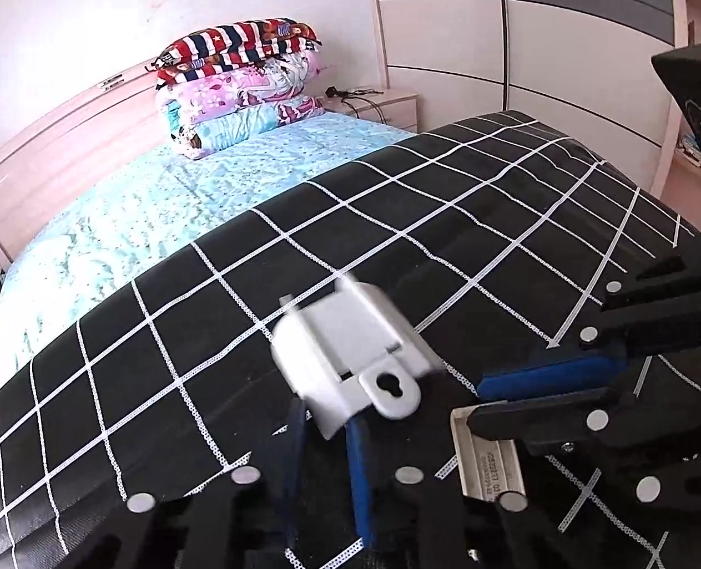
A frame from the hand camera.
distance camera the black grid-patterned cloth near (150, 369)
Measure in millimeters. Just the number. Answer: 145
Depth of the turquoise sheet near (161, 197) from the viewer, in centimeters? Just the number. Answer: 94
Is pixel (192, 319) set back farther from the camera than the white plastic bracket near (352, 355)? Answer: Yes
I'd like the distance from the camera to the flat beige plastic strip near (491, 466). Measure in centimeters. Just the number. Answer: 10
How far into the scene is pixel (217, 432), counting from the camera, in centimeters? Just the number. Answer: 12
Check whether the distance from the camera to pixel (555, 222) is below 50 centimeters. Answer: Yes
